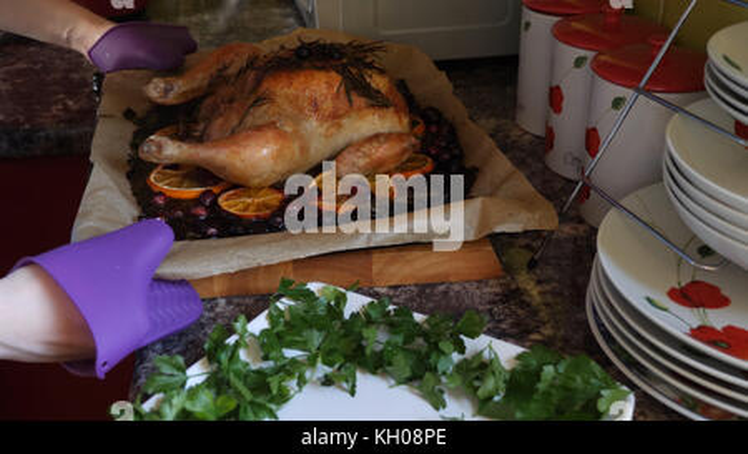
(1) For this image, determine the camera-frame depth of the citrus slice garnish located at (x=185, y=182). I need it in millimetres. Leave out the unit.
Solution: 1116
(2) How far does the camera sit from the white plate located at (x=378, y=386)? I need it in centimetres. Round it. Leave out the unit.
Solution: 83
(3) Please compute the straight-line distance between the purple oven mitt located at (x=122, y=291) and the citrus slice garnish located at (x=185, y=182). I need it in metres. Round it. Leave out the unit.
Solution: 0.25
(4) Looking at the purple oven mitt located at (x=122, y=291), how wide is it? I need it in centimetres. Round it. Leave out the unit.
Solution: 10
